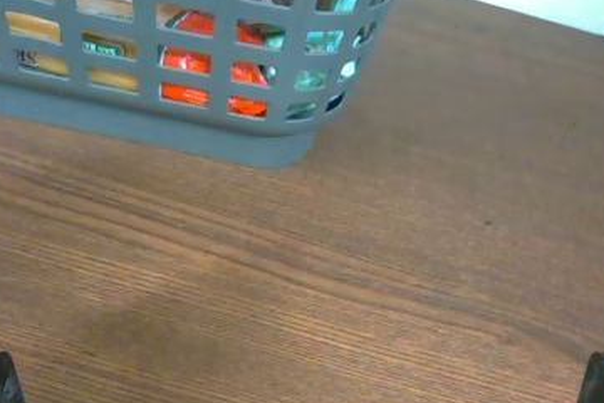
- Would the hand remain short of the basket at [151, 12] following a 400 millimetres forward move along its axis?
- no
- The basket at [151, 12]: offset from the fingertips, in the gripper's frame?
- left: 71 millimetres, then up: 38 millimetres, then forward: 188 millimetres
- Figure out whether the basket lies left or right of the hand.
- left
